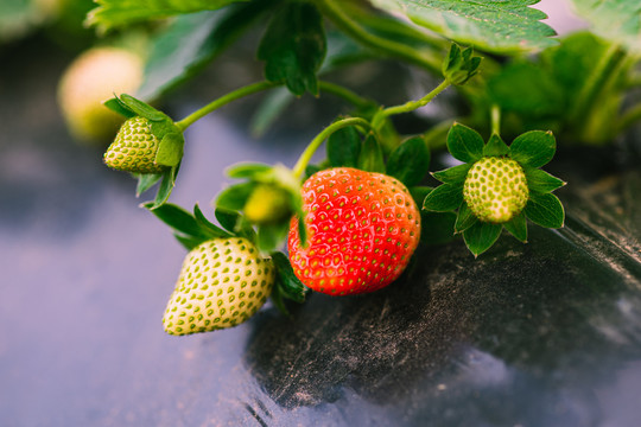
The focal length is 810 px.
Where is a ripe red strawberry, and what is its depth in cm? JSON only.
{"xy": [354, 231], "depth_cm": 19.2}
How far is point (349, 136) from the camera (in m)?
0.208
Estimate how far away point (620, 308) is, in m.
0.173
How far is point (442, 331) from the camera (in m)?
0.185
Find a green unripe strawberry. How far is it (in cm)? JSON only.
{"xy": [219, 287], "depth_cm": 20.0}
